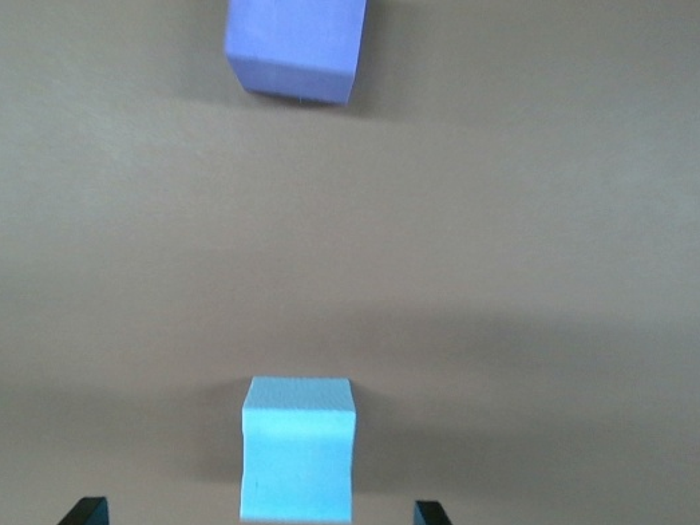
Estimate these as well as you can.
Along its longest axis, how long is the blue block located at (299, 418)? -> Around 8.1 centimetres, longest side.
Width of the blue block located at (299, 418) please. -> I'd say 5.5 centimetres.
